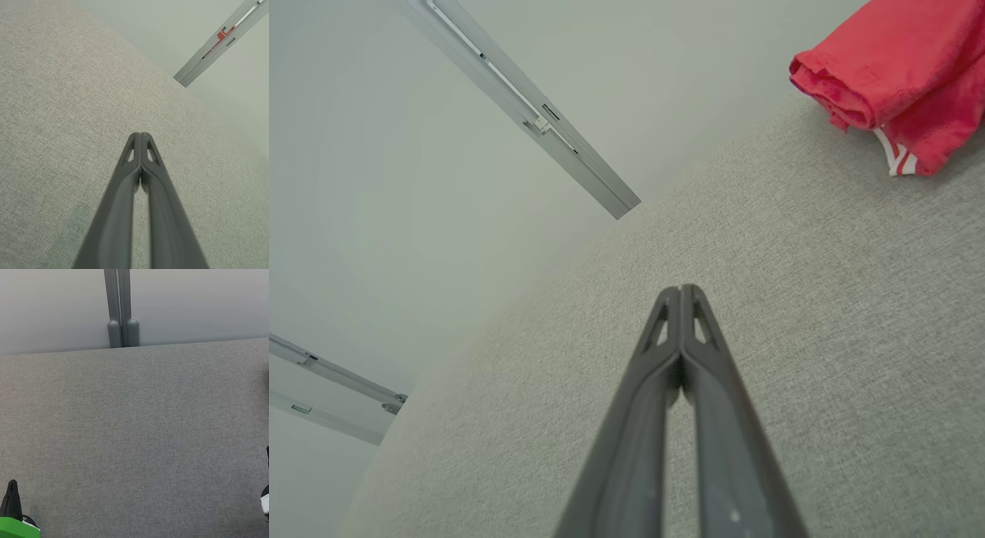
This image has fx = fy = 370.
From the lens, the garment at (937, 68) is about 14.6 cm away.
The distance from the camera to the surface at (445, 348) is 110.6 cm.
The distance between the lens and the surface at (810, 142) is 27.2 cm.
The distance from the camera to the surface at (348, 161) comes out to 76.5 cm.
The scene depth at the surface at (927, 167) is 16.5 cm.
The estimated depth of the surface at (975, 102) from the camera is 14.7 cm.
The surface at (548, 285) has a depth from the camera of 47.1 cm.
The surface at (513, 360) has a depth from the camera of 39.6 cm.
